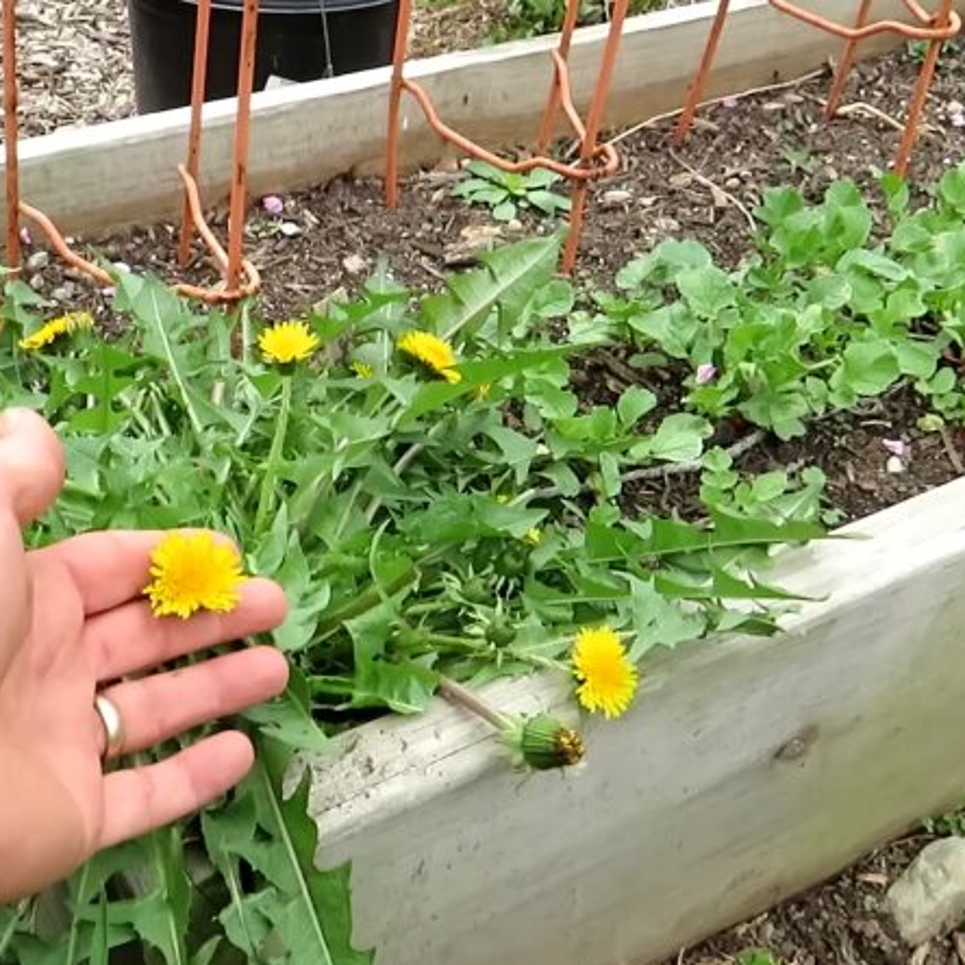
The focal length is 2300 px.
Between the small rock @ column 940, row 890 and the flower stem @ column 274, row 459, the nearer to the camera turns out to be the flower stem.
